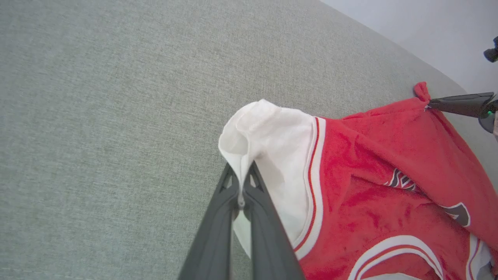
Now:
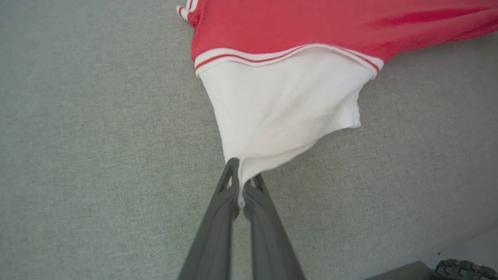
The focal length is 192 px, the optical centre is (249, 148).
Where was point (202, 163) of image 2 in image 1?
[139, 112]
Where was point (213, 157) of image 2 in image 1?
[153, 111]
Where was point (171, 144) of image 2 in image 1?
[118, 80]
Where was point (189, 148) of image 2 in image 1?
[134, 92]
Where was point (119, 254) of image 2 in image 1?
out of view
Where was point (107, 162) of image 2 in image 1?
[41, 68]
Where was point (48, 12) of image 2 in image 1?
out of view
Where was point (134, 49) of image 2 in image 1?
out of view
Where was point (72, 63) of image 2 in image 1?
out of view
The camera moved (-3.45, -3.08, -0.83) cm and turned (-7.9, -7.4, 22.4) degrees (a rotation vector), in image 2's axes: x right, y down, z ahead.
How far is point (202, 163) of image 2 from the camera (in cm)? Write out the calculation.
Match in image 1: (139, 112)
Lens distortion: small
Without the rotation = (139, 112) rotated by (7.9, 7.4, -22.4) degrees = (158, 126)
Disparity in x = 158 − 202 = -44 px
Pixels from centre = 158 − 249 = -91 px
Depth = (focal length × move right − pixels from centre × move ahead) / disparity = (192 × (-3.45) − (-91) × (-0.83)) / (-44) = (-662.4 − 75.53) / (-44) = -737.93 / (-44) = 16.8 cm
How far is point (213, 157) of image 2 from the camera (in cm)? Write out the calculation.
Match in image 1: (153, 111)
Lens distortion: small
Without the rotation = (153, 111) rotated by (7.9, 7.4, -22.4) degrees = (169, 120)
Disparity in x = 169 − 213 = -44 px
Pixels from centre = 169 − 249 = -80 px
Depth = (focal length × move right − pixels from centre × move ahead) / disparity = (192 × (-3.45) − (-80) × (-0.83)) / (-44) = (-662.4 − 66.4) / (-44) = -728.8 / (-44) = 16.6 cm
